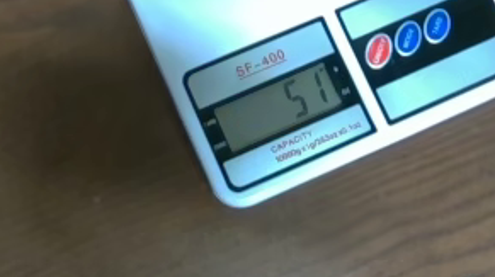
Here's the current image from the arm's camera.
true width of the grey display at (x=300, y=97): 2.0 centimeters
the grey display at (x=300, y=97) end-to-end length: 5.1 centimeters
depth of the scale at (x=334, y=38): 23.8 centimeters
